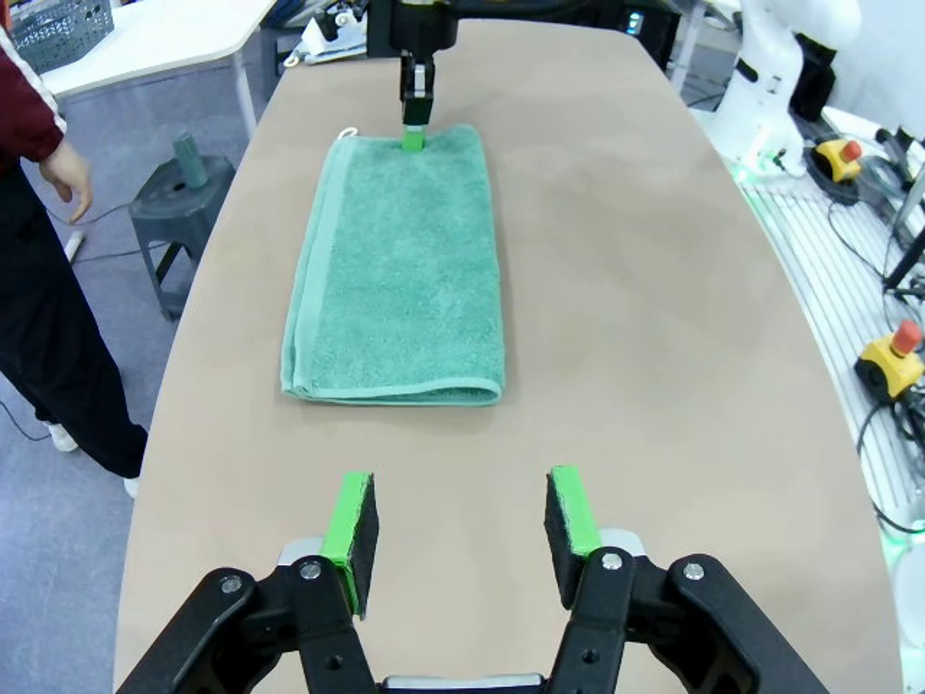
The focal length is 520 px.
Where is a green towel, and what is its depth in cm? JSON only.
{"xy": [399, 268], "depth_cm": 45.2}
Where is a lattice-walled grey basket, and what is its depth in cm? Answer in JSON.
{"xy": [65, 22], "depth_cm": 74.7}
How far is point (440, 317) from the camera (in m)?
0.421
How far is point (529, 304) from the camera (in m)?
0.443
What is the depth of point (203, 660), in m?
0.075
